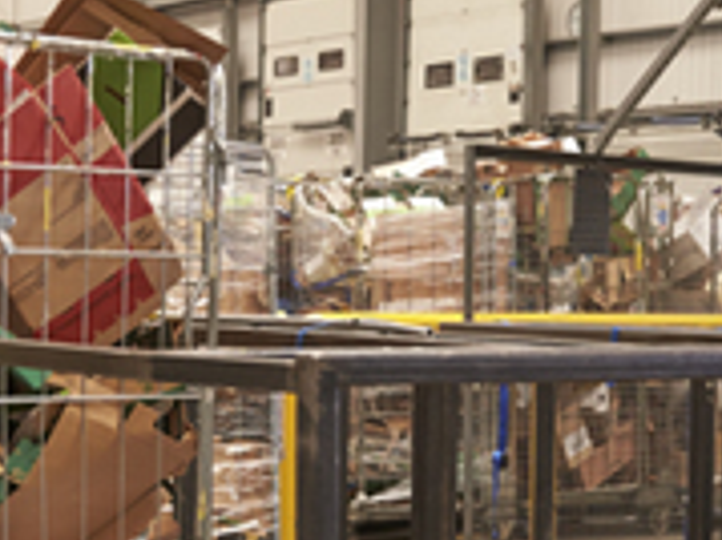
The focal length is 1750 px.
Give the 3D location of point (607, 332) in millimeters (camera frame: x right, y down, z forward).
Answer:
(753, 192, 5337)

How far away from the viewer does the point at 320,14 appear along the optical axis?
19726 millimetres

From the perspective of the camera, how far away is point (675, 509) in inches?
410

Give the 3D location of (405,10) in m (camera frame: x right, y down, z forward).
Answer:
(0.48, -2.77, 18.92)

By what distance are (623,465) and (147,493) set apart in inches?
256

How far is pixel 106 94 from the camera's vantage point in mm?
4390

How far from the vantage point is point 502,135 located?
1653 centimetres

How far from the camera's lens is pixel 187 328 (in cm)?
436

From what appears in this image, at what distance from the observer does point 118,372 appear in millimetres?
3055

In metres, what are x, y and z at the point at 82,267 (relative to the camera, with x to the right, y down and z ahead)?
(-0.66, 0.00, 4.17)

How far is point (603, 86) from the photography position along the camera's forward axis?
56.0 ft

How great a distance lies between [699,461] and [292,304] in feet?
20.5

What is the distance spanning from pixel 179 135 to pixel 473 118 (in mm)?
13552

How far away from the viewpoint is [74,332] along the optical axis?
4.22m

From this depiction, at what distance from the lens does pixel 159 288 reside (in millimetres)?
4330

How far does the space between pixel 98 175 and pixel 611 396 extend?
6.08 metres

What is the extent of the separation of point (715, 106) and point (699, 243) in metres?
5.13

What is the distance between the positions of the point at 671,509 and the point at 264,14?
11384 mm
